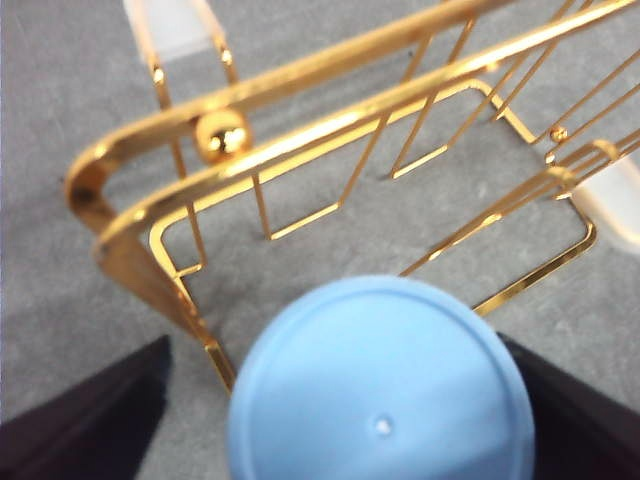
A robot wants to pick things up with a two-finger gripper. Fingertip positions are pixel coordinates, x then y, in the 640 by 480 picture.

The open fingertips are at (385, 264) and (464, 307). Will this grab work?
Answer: No

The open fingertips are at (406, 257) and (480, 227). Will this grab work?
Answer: Yes

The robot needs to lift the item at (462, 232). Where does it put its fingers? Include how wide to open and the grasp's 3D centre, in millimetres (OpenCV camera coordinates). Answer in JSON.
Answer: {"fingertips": [[426, 228], [457, 267]], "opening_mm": 27, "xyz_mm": [60, 5, 247]}

